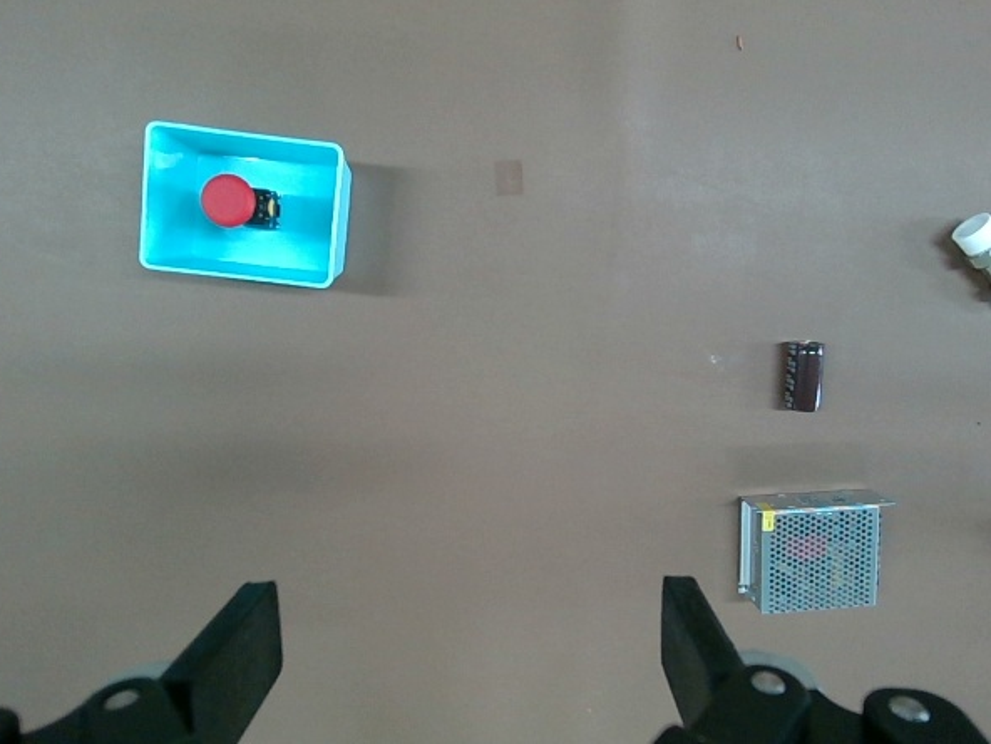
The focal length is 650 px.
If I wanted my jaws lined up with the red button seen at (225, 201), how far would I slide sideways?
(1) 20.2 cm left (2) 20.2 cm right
(1)
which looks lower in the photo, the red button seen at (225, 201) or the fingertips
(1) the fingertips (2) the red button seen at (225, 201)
(1)
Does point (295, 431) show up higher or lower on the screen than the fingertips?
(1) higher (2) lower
(1)
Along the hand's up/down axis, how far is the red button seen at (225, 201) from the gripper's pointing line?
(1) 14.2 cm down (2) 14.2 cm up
(2)
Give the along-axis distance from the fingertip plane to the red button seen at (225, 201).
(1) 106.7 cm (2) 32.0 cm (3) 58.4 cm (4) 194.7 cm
(2)
